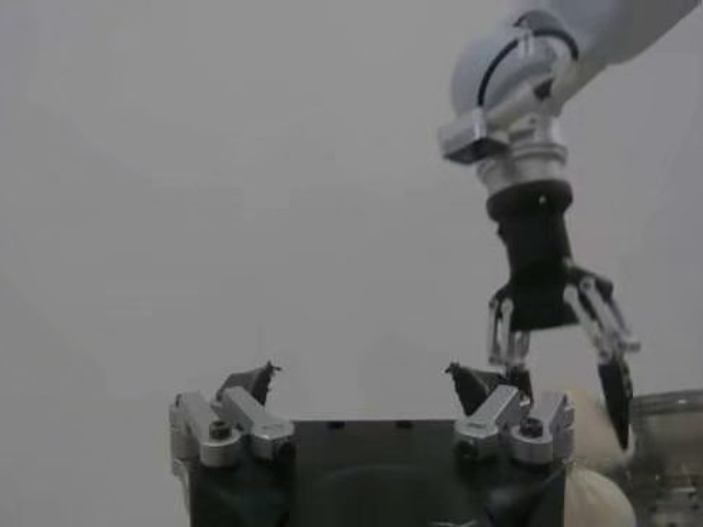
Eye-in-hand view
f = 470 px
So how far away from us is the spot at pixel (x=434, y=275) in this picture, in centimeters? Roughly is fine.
Around 72cm.

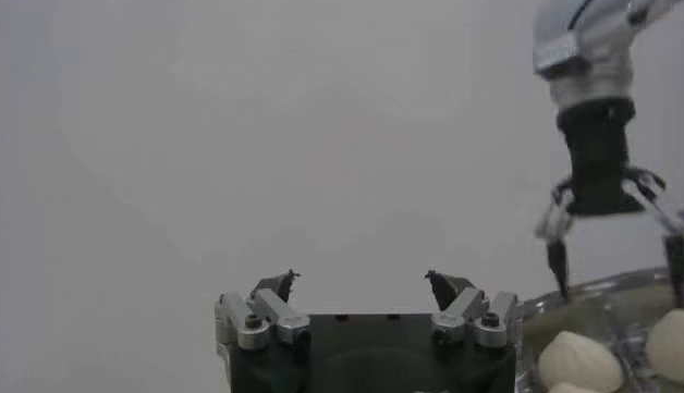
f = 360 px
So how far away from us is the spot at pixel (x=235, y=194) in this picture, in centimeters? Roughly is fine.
Around 67cm.

